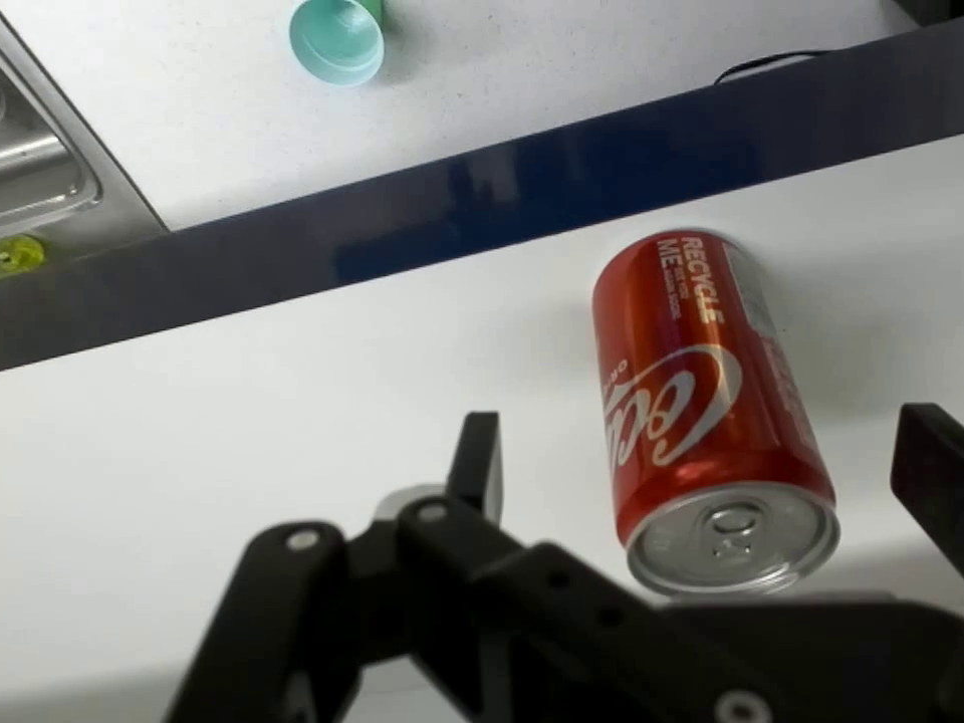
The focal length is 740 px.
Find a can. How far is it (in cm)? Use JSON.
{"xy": [720, 480], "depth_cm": 17.6}
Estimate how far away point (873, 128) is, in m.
0.24
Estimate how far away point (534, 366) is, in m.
0.28
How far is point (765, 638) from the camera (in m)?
0.09
